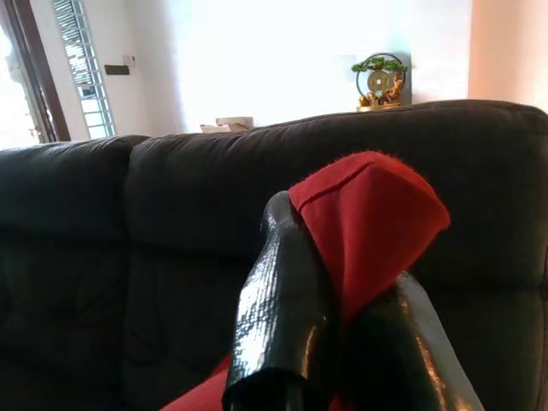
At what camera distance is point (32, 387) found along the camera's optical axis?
2.514 feet

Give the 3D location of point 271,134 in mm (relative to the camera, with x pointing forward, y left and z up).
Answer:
(479, 3, 94)

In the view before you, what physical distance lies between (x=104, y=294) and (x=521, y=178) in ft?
2.406

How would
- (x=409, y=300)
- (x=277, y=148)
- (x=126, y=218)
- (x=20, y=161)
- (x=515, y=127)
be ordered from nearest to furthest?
(x=409, y=300), (x=515, y=127), (x=277, y=148), (x=126, y=218), (x=20, y=161)

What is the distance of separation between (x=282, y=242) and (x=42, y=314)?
933mm

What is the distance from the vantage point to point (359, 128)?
1.345 ft

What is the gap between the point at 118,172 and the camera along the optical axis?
2.193ft

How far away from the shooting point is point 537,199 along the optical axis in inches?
13.44

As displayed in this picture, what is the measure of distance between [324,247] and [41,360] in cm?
96.5

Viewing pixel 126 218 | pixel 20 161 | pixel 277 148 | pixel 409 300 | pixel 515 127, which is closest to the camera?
pixel 409 300

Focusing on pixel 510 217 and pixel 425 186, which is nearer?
pixel 425 186

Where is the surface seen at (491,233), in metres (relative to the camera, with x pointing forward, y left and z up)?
(0.356, -0.227, -0.033)

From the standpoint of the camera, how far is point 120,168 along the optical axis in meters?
0.670

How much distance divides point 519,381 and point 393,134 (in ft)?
0.979

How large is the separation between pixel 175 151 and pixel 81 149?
1.001 ft

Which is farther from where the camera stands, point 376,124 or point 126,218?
point 126,218

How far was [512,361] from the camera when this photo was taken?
1.199 feet

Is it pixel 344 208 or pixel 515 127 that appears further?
pixel 515 127

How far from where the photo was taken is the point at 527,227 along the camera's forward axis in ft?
1.139

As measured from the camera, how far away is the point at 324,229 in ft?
0.209

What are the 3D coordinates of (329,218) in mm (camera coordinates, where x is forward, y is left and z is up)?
(64, -10, -3)

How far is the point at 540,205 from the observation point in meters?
0.342
